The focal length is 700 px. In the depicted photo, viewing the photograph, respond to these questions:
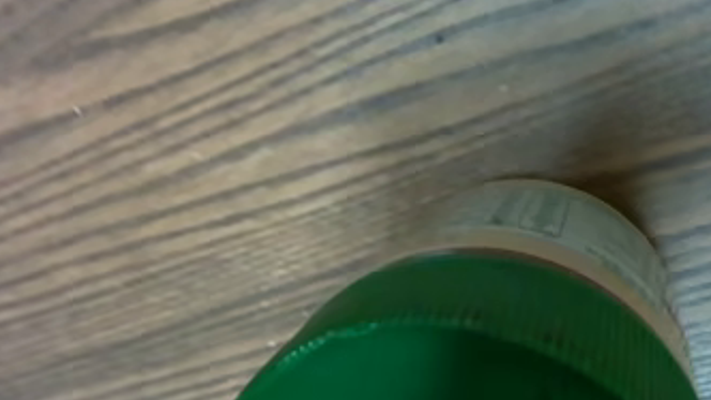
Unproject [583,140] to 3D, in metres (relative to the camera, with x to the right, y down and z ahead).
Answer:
(0.049, -0.013, 0.145)

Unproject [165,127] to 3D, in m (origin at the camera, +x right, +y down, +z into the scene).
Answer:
(-0.045, -0.017, 0.181)

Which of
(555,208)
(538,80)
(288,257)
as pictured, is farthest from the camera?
(288,257)

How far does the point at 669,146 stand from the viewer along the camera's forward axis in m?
0.14

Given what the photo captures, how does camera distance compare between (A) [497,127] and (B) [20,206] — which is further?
(B) [20,206]

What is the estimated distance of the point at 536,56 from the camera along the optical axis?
0.15 m

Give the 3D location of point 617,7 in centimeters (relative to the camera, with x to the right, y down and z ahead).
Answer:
(5.4, -4.0, 13.8)

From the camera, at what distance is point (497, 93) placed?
15.0 cm

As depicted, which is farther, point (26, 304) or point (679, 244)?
point (26, 304)

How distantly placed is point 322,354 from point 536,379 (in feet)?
0.08

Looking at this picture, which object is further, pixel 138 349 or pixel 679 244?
pixel 138 349

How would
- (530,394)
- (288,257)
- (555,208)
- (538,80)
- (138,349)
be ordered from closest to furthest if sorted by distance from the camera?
1. (530,394)
2. (555,208)
3. (538,80)
4. (288,257)
5. (138,349)

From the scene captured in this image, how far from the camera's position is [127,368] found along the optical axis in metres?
0.20

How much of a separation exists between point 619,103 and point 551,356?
86 millimetres

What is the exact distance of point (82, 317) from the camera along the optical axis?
0.20 m

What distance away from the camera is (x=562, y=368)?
2.83 inches

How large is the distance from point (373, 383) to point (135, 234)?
0.419ft

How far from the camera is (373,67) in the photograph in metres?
0.16

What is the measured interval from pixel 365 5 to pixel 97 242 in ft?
0.32

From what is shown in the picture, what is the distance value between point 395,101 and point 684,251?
0.238 feet

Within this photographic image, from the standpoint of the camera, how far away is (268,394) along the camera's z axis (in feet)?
0.27

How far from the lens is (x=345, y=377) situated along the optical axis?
0.08 m

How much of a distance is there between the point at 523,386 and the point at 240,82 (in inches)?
4.65
